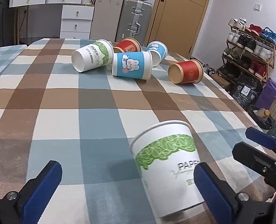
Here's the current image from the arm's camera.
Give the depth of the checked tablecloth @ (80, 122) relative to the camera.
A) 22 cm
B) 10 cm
A)
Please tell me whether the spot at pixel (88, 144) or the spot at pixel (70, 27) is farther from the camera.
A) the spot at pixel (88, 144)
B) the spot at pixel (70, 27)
B)
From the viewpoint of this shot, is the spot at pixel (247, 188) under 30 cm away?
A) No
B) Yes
B)
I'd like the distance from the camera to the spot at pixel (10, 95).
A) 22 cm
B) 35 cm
A)
